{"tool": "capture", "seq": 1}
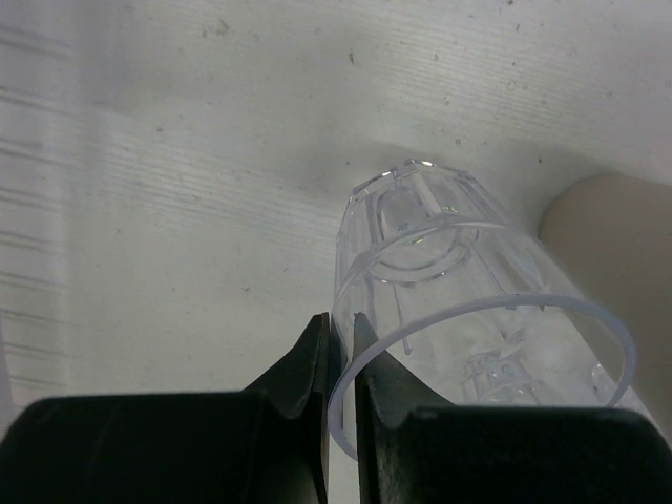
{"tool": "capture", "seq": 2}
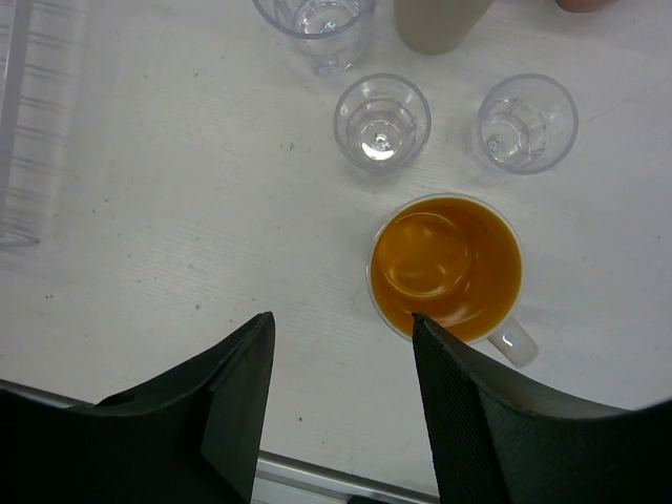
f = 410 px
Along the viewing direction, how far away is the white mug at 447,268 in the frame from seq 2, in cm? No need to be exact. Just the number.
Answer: 33
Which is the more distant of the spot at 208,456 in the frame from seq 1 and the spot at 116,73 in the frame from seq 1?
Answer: spot at 116,73 in the frame from seq 1
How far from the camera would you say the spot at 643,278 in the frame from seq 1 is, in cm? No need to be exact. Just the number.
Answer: 14
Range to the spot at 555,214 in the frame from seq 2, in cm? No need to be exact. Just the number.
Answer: 33
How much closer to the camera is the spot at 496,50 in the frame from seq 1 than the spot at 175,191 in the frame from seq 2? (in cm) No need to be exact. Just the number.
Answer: 16
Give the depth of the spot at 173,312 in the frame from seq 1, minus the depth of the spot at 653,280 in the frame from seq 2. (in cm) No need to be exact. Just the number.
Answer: -8
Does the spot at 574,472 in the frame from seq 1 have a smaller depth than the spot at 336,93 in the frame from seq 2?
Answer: Yep.
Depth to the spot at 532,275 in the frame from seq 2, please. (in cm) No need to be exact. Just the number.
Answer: 34
